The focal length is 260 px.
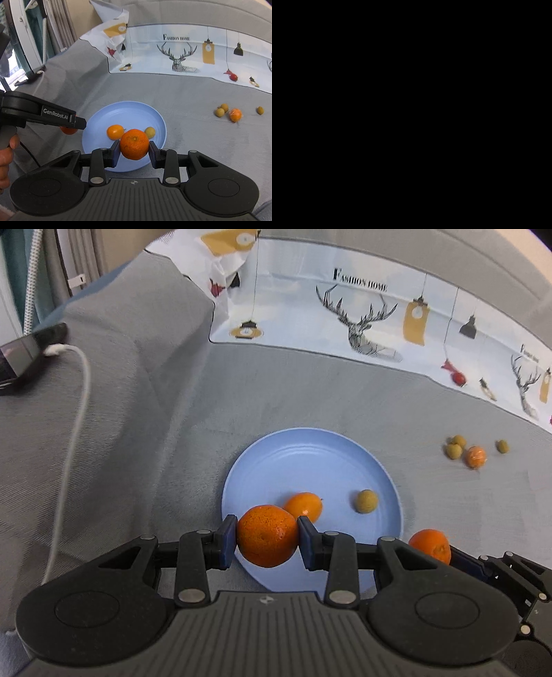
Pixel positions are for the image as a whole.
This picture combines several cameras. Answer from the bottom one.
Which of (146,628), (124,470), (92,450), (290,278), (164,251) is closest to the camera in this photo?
(146,628)

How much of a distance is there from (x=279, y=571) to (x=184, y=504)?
11.7cm

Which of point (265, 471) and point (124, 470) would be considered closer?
point (124, 470)

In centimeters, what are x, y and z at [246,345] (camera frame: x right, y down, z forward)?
(-4.2, -19.7, 41.3)

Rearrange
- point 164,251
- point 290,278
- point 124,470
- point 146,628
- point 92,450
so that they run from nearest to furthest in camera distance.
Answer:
point 146,628, point 92,450, point 124,470, point 164,251, point 290,278

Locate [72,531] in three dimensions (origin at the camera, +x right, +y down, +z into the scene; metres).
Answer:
(-0.136, 0.050, 0.133)

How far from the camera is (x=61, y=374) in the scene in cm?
13.8

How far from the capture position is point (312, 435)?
29.5 centimetres

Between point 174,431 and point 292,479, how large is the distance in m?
0.156

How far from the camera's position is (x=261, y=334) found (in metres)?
0.435

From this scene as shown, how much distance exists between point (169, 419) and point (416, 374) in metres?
0.450

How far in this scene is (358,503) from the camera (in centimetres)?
26.2

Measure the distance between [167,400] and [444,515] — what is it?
0.382m

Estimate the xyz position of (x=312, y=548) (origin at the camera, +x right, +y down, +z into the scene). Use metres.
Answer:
(0.017, 0.037, 0.100)

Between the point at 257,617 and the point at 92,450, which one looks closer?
the point at 257,617

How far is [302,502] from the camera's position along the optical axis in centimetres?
23.8

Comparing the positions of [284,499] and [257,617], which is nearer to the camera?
[257,617]

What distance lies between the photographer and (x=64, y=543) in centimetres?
12.2

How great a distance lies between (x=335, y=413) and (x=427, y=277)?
420 millimetres

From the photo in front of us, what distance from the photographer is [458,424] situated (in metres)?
0.373

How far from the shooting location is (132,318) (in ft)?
0.658

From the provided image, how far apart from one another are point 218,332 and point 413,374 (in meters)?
0.384

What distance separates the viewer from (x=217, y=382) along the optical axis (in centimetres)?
35.6
